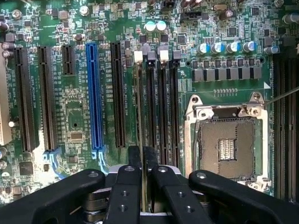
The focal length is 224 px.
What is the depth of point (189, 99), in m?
0.200
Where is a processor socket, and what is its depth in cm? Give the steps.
Position in the image: (225, 144)
Edges: (183, 143), (268, 141)
Span in the image = sqrt((268 - 183)^2 + (143 - 141)^2) = 85 px
Physical span: about 7.9 cm
Depth = focal length * physical span / span in the image = 224 * 7.9 / 85 = 20.8 cm
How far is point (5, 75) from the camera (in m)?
0.192
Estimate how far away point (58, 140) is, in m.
0.201
